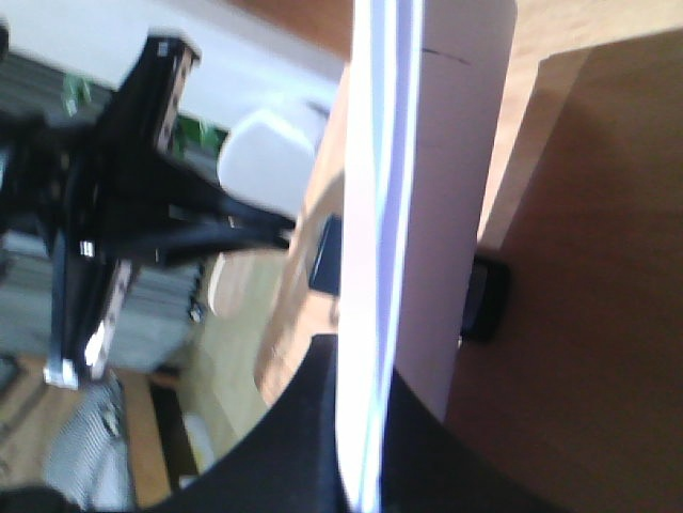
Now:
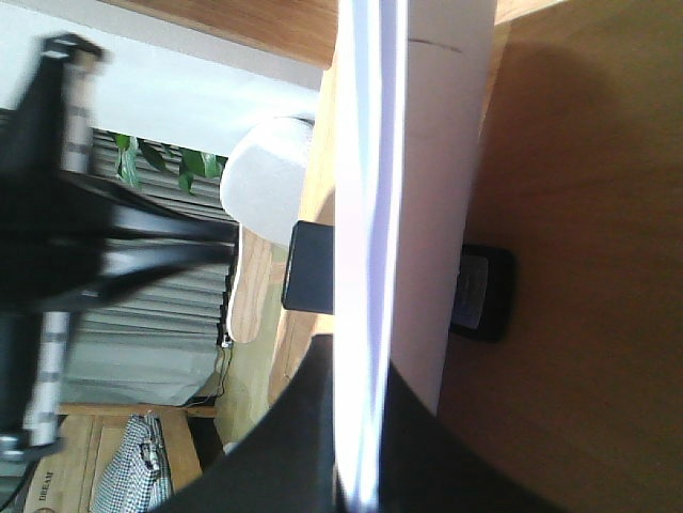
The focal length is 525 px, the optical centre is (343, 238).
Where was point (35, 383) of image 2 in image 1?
moved
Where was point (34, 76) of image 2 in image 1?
moved
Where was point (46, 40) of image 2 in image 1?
moved
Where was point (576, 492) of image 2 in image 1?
[540, 476]
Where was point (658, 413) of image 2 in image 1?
[619, 416]
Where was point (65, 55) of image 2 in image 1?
moved
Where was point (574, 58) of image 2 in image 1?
[589, 104]
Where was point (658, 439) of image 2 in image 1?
[616, 438]
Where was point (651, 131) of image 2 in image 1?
[646, 180]
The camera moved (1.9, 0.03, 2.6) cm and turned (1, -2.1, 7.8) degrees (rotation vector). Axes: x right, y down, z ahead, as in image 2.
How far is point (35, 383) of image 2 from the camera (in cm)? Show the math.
Match in image 1: it moved, so can't triangulate
Depth by eye ~ 19.0 cm
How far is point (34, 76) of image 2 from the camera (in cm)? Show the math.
Match in image 1: it moved, so can't triangulate
Depth by eye ~ 19.3 cm
